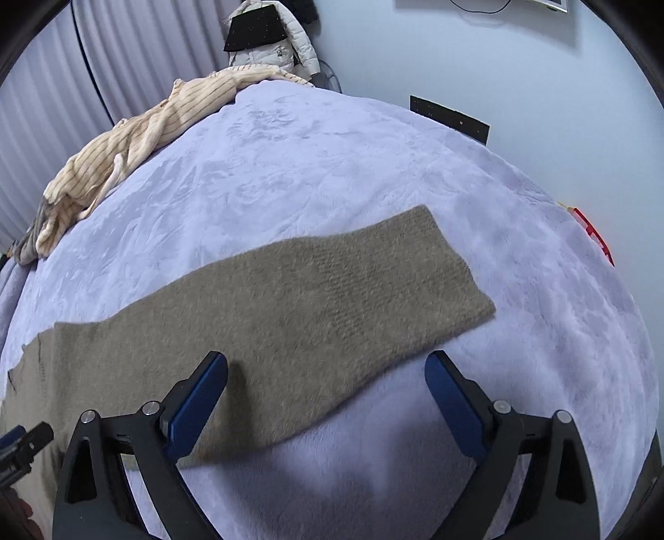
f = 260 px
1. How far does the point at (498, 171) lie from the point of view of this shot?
0.177 meters
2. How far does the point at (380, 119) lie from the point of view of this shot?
0.226 meters
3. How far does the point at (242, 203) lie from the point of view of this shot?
0.193 meters
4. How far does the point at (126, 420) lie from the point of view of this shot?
0.054 meters
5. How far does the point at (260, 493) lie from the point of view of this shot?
0.087 meters
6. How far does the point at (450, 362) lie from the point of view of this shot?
0.089 meters
